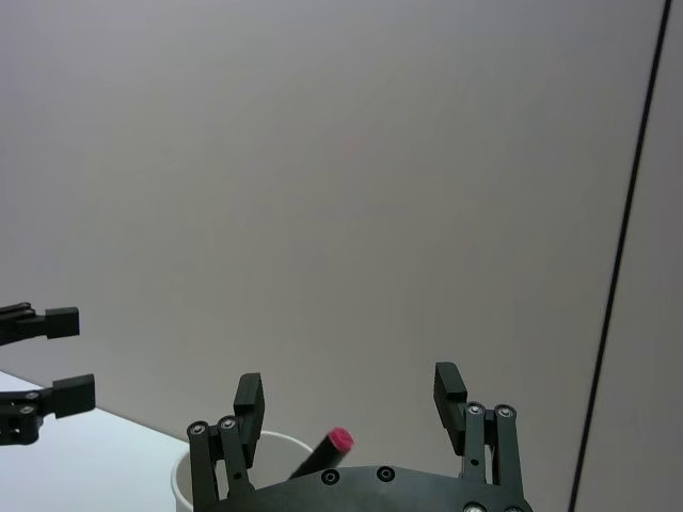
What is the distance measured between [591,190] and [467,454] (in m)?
0.255

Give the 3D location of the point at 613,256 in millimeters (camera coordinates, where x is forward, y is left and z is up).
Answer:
(301, -197, 0)

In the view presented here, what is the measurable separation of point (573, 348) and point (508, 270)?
74 millimetres

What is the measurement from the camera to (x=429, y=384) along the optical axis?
35.4 centimetres

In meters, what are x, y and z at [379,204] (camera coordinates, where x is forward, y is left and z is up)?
(0.364, -0.035, 0.045)

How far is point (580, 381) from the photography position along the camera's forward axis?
312 millimetres

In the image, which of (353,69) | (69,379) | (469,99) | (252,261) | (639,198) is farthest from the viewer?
(252,261)

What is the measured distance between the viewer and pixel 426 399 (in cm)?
35.6

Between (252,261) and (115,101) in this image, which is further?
(115,101)

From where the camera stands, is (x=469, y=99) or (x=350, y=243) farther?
(x=350, y=243)

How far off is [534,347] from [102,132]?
488mm

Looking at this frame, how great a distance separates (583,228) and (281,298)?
0.858ft

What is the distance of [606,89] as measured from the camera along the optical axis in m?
0.296

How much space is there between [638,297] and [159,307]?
0.443 m

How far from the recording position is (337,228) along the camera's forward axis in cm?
37.9

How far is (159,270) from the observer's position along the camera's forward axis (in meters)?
0.458

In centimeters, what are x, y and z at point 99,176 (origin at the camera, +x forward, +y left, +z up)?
(47.5, 27.3, 9.1)

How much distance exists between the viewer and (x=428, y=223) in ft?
1.144

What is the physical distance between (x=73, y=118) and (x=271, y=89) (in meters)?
0.259

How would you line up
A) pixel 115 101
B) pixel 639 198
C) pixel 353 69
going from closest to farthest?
pixel 639 198, pixel 353 69, pixel 115 101

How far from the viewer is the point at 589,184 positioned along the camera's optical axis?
0.997 ft

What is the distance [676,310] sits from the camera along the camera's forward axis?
0.945 feet

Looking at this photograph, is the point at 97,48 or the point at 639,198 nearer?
the point at 639,198
